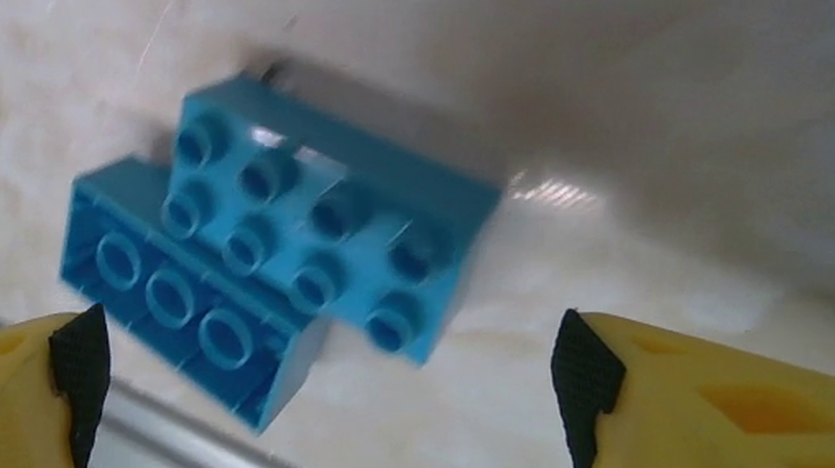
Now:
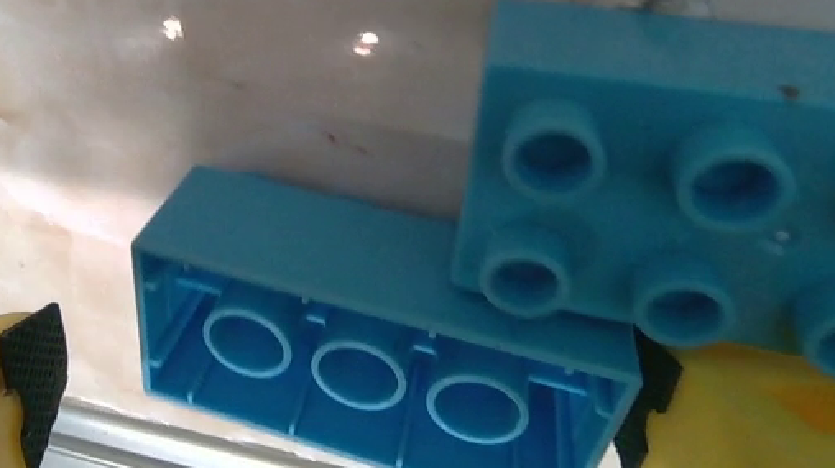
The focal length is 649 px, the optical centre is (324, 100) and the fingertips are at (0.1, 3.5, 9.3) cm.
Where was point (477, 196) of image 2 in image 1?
[174, 167]
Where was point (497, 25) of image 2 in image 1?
[203, 80]
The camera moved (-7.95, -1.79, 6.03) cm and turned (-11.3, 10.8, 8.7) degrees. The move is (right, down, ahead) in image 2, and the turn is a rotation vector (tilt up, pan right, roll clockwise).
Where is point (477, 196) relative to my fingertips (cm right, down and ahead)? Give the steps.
Same point in image 1: (174, 167)
Lens distortion: small
Without the rotation = (174, 167) rotated by (11.3, -10.8, -8.7) degrees = (42, 72)
Parallax in x = 42 - 477 = -435 px
Pixels from centre = 42 - 324 = -282 px
Depth = (focal length * move right - pixels from centre * move ahead) / parallax = (649 * (-7.95) - (-282) * 6.03) / (-435) = (-5159.55 - (-1700.46)) / (-435) = -3459.09 / (-435) = 8.0 cm
Right of the camera = (x - centre x) * depth / focal length = (477 - 324) * 8.0 / 649 = 1.9 cm
Down from the camera = (y - centre y) * depth / focal length = (196 - 100) * 8.0 / 649 = 1.2 cm
Offset = (right, down, depth) - fingertips = (1.9, 1.2, 8.0) - (0.1, 3.5, 9.3) = (1.8, -2.3, -1.3) cm
Between the fingers? no
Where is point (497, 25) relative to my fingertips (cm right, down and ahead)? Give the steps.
Same point in image 1: (203, 80)
Lens distortion: small
Without the rotation = (203, 80) rotated by (11.3, -10.8, -8.7) degrees = (54, -25)
Parallax in x = 54 - 497 = -443 px
Pixels from centre = 54 - 324 = -270 px
Depth = (focal length * move right - pixels from centre * move ahead) / parallax = (649 * (-7.95) - (-270) * 6.03) / (-443) = (-5159.55 - (-1628.1)) / (-443) = -3531.45 / (-443) = 8.0 cm
Right of the camera = (x - centre x) * depth / focal length = (497 - 324) * 8.0 / 649 = 2.1 cm
Down from the camera = (y - centre y) * depth / focal length = (25 - 100) * 8.0 / 649 = -0.9 cm
Offset = (right, down, depth) - fingertips = (2.1, -0.9, 8.0) - (0.1, 3.5, 9.3) = (2.0, -4.4, -1.3) cm
Between the fingers? no
